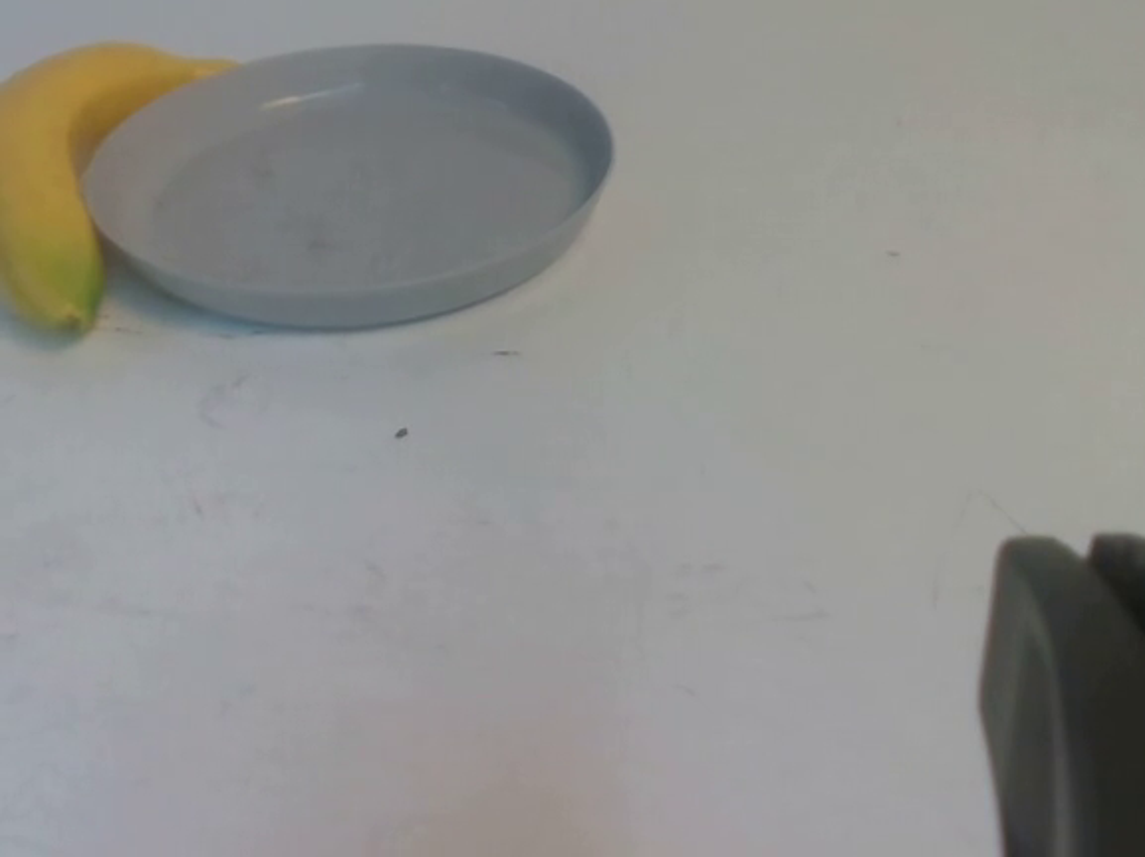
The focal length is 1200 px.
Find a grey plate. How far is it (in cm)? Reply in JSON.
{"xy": [342, 187], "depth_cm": 44.9}
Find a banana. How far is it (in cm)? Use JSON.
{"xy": [60, 104], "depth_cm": 43.4}
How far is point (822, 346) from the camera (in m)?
0.39
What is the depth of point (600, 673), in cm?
28.1
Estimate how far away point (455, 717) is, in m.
0.27
